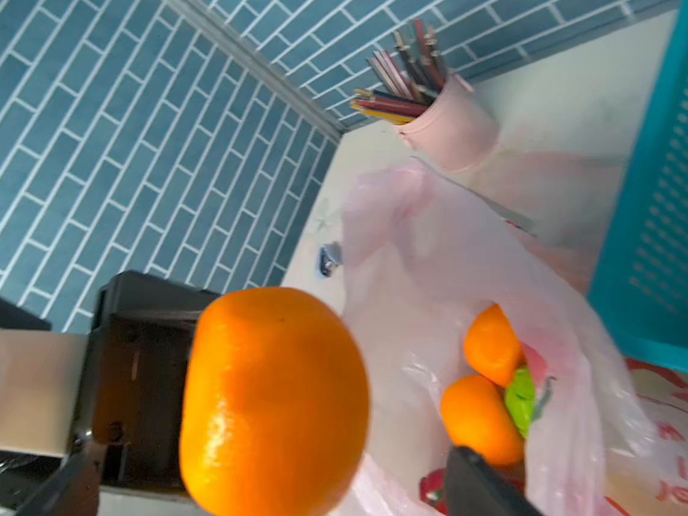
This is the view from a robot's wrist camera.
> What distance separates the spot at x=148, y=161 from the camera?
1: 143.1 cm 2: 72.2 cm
2
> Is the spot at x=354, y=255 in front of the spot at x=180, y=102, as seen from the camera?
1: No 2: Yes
2
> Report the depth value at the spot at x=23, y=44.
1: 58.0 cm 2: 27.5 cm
1
